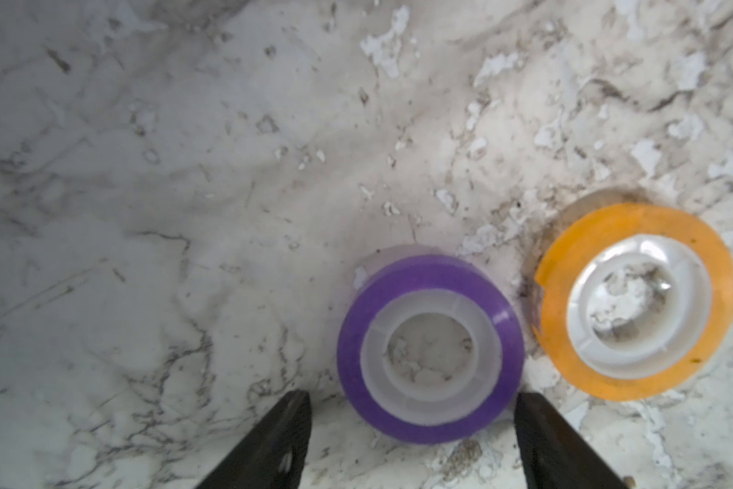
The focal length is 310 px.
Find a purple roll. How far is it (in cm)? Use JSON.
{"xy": [430, 283], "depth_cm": 8.2}
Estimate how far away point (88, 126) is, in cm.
7.8
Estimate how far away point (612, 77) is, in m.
0.08
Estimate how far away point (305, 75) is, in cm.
7.7
